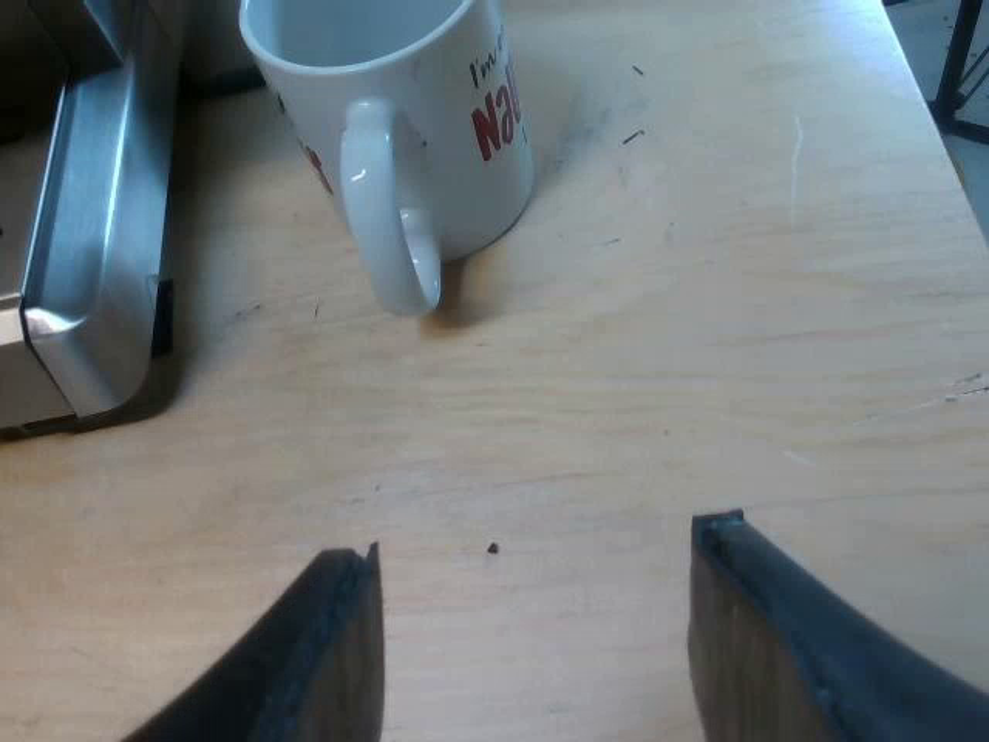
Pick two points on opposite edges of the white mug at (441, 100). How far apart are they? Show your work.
Actual span: about 7.3 cm
Opposite edges: (315, 166), (510, 65)
Span in pixels = sqrt((510 - 315)^2 + (166 - 65)^2) = 220 px
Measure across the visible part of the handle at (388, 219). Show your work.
Actual span: about 6.7 cm
Opposite edges: (351, 105), (419, 314)
Span in pixels = sqrt((419 - 351)^2 + (314 - 105)^2) = 220 px
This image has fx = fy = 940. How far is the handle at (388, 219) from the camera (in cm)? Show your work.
Depth = focal length * actual span / span in pixels = 940 * 6.7 / 220 = 28.6 cm
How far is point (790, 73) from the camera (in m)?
0.368
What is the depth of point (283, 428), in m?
0.328
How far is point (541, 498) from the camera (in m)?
0.296
